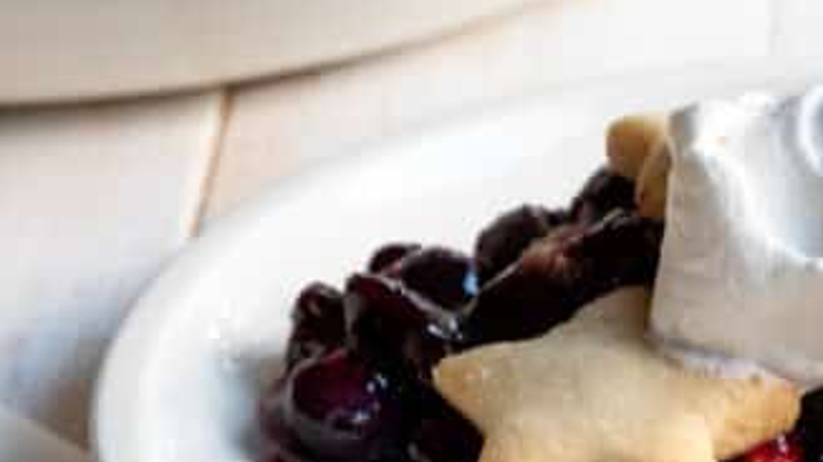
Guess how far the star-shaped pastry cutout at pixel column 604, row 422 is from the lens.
About 600 mm.

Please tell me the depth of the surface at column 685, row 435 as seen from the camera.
About 596 mm.

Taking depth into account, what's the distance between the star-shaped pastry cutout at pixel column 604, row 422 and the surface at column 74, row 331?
About 128 mm.

